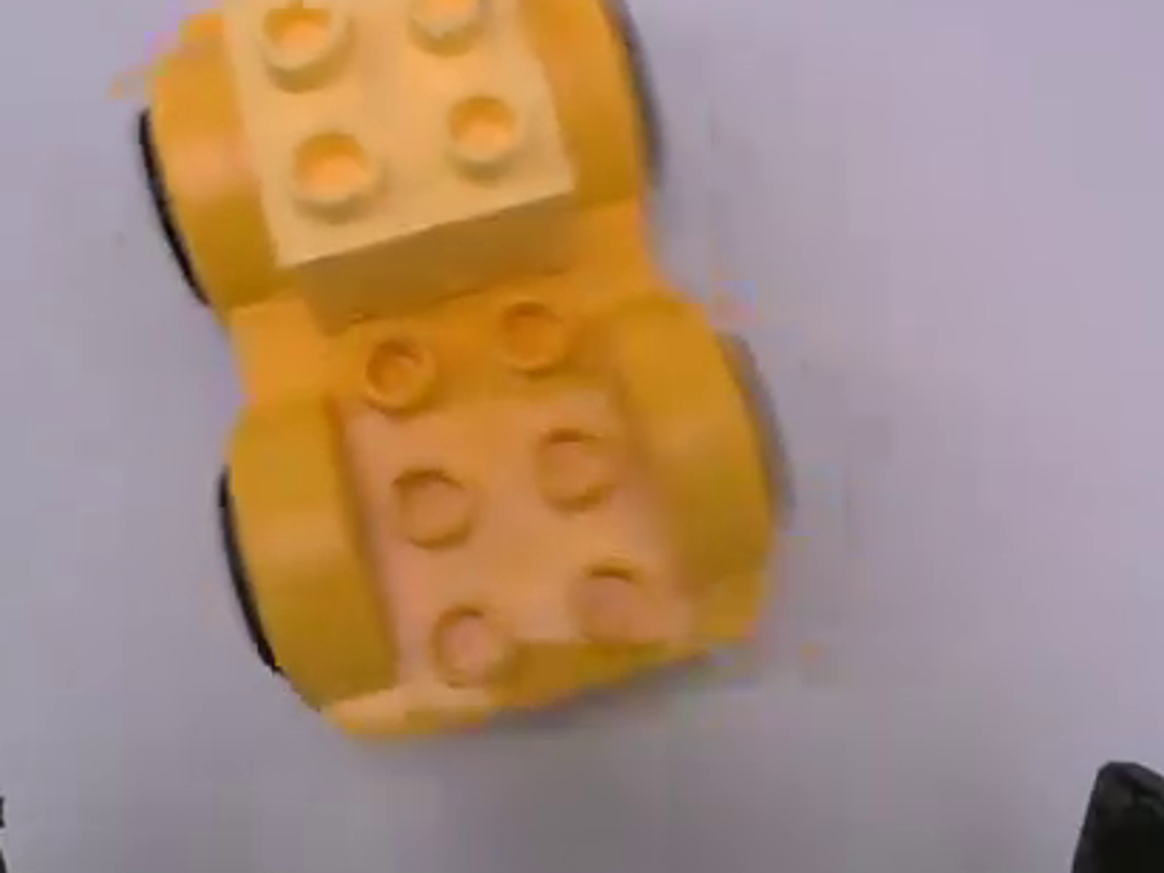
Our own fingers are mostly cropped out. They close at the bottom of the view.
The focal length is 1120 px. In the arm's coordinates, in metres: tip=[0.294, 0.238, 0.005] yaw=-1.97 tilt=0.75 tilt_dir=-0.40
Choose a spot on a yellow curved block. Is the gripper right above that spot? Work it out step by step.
Yellow curved block: at (508, 508)
Where the gripper would land: (541, 816)
Error right in the image ≈ -0.004 m
Error up in the image ≈ 0.034 m
Image right, in the arm's axes = (cos(yaw), sin(yaw)) = (cos(-1.97), sin(-1.97)) = (-0.389, -0.921)
Image up, in the arm's axes = (-sin(yaw), cos(yaw)) = (0.921, -0.389)
Move = error right × image right + error up × image up = -0.004 × (-0.389, -0.921) + 0.034 × (0.921, -0.389) = (0.033, -0.010) m
New position = tip + move = (0.294, 0.238) + (0.033, -0.010) = (0.327, 0.228) m
Distance to move = √(0.033² + (-0.010)²) = 0.034 m
Lined up (within 0.02 m)? 0.034 ≥ 0.02, so no
